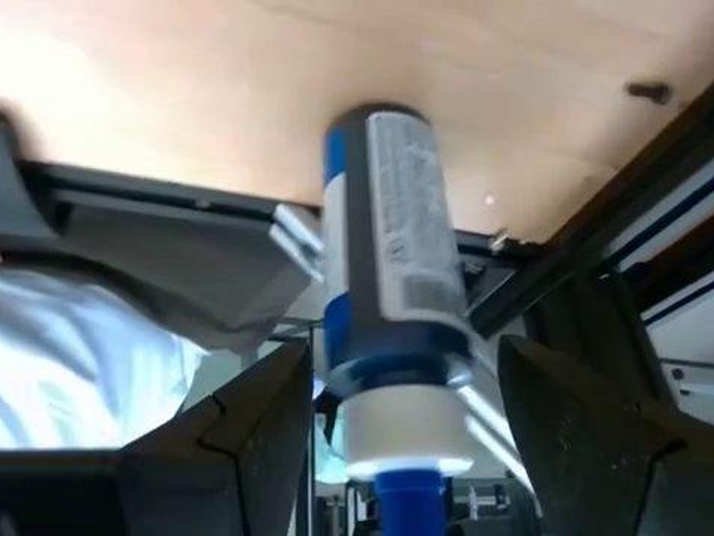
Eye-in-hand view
(1) I need to point straight at the food coloring bottle at (388, 255). How much left/right, how much up/down? Give it in centimeters.
Solution: Left: 0 cm / up: 2 cm
